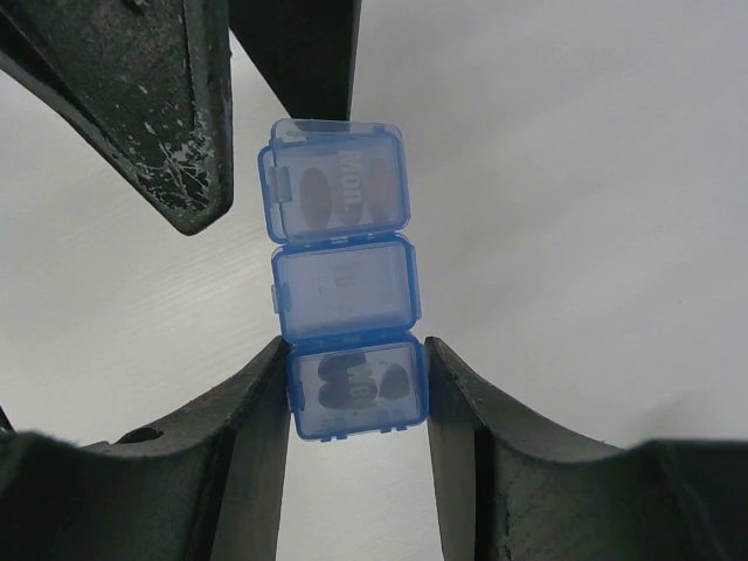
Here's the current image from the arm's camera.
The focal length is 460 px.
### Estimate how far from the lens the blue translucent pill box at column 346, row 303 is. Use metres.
about 0.125 m

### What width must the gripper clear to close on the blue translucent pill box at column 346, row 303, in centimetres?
about 3.8 cm

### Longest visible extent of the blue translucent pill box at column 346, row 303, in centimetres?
about 8.7 cm

